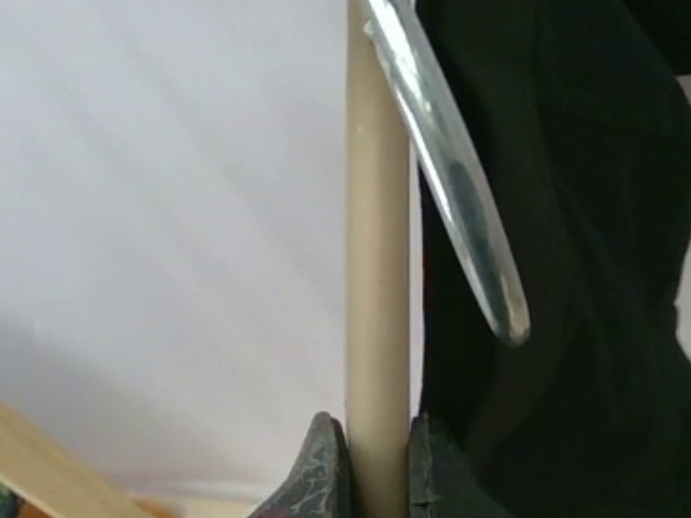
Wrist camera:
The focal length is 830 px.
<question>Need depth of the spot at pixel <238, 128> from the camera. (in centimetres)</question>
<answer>~42.8cm</answer>
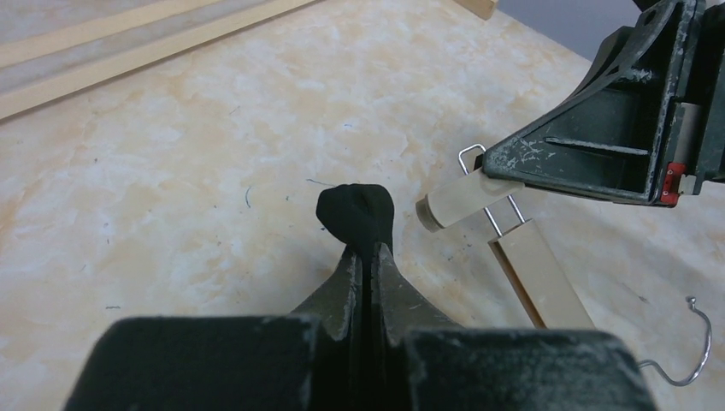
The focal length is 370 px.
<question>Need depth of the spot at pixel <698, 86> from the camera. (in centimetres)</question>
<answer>~17.8cm</answer>
